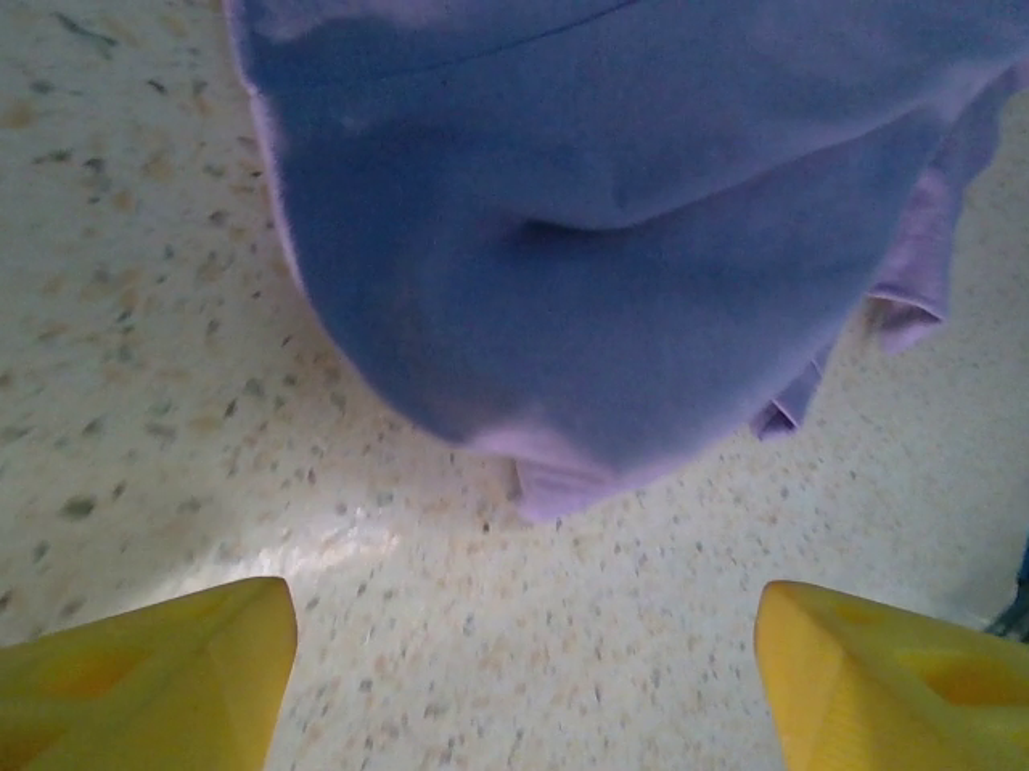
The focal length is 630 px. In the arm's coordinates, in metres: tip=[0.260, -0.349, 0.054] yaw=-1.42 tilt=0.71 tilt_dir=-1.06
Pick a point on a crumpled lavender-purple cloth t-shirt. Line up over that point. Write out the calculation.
Crumpled lavender-purple cloth t-shirt: at (611, 241)
Where the gripper would land: (393, 518)
Offset right in the image ≈ 0.045 m
Offset up in the image ≈ 0.054 m
Image right, in the arm's axes = (cos(yaw), sin(yaw)) = (cos(-1.42), sin(-1.42)) = (0.150, -0.989)
Image up, in the arm's axes = (-sin(yaw), cos(yaw)) = (0.989, 0.150)
Move = offset right × image right + offset up × image up = 0.045 × (0.150, -0.989) + 0.054 × (0.989, 0.150) = (0.060, -0.036) m
New position = tip + move = (0.260, -0.349) + (0.060, -0.036) = (0.320, -0.385) m
Length of the move = √(0.060² + (-0.036)²) = 0.070 m
Lined up before moving (within 0.02 m)? 0.070 ≥ 0.02, so no
